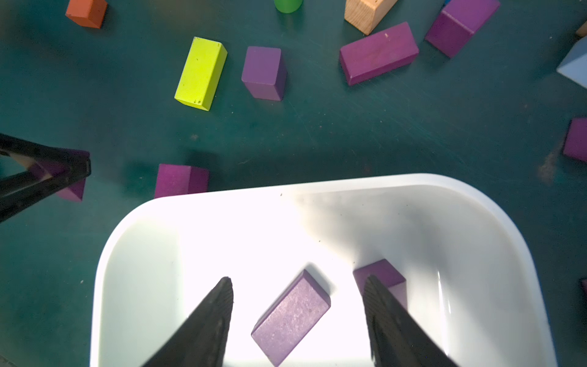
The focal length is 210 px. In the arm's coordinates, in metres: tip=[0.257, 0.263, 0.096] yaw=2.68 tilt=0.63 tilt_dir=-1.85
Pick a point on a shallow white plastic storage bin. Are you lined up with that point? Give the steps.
Shallow white plastic storage bin: at (251, 235)
Spot straight below the gripper: (307, 253)
Error right in the picture ≈ -0.049 m
Error up in the picture ≈ 0.014 m
Picture right, in the arm's axes = (cos(yaw), sin(yaw)) = (cos(2.68), sin(2.68)) = (-0.895, 0.445)
Picture up, in the arm's axes = (-sin(yaw), cos(yaw)) = (-0.445, -0.895)
Move = error right × picture right + error up × picture up = -0.049 × (-0.895, 0.445) + 0.014 × (-0.445, -0.895) = (0.038, -0.034) m
Target = tip + move = (0.257, 0.263) + (0.038, -0.034) = (0.295, 0.229) m
Distance to move = √(0.038² + (-0.034)²) = 0.051 m
Lined up (within 0.02 m)? 0.051 ≥ 0.02, so no
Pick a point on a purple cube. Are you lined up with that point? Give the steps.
Purple cube: at (302, 303)
Spot straight below the gripper: (307, 253)
Error right in the picture ≈ -0.002 m
Error up in the picture ≈ -0.034 m
Picture right, in the arm's axes = (cos(yaw), sin(yaw)) = (cos(2.68), sin(2.68)) = (-0.895, 0.445)
Picture up, in the arm's axes = (-sin(yaw), cos(yaw)) = (-0.445, -0.895)
Move = error right × picture right + error up × picture up = -0.002 × (-0.895, 0.445) + (-0.034) × (-0.445, -0.895) = (0.017, 0.030) m
Target = tip + move = (0.257, 0.263) + (0.017, 0.030) = (0.274, 0.293) m
Distance to move = √(0.017² + 0.030²) = 0.034 m
Lined up (within 0.02 m)? 0.034 ≥ 0.02, so no
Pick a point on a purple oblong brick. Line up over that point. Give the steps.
Purple oblong brick: at (388, 50)
Spot straight below the gripper: (307, 253)
Error right in the picture ≈ 0.071 m
Error up in the picture ≈ 0.160 m
Picture right, in the arm's axes = (cos(yaw), sin(yaw)) = (cos(2.68), sin(2.68)) = (-0.895, 0.445)
Picture up, in the arm's axes = (-sin(yaw), cos(yaw)) = (-0.445, -0.895)
Move = error right × picture right + error up × picture up = 0.071 × (-0.895, 0.445) + 0.160 × (-0.445, -0.895) = (-0.135, -0.112) m
Target = tip + move = (0.257, 0.263) + (-0.135, -0.112) = (0.122, 0.151) m
Distance to move = √((-0.135)² + (-0.112)²) = 0.175 m
Lined up before the move (within 0.02 m)? 0.175 ≥ 0.02, so no
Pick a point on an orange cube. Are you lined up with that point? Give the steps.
Orange cube: at (84, 12)
Spot straight below the gripper: (307, 253)
Error right in the picture ≈ -0.243 m
Error up in the picture ≈ 0.231 m
Picture right, in the arm's axes = (cos(yaw), sin(yaw)) = (cos(2.68), sin(2.68)) = (-0.895, 0.445)
Picture up, in the arm's axes = (-sin(yaw), cos(yaw)) = (-0.445, -0.895)
Move = error right × picture right + error up × picture up = -0.243 × (-0.895, 0.445) + 0.231 × (-0.445, -0.895) = (0.115, -0.315) m
Target = tip + move = (0.257, 0.263) + (0.115, -0.315) = (0.372, -0.052) m
Distance to move = √(0.115² + (-0.315)²) = 0.335 m
Lined up (within 0.02 m)? 0.335 ≥ 0.02, so no
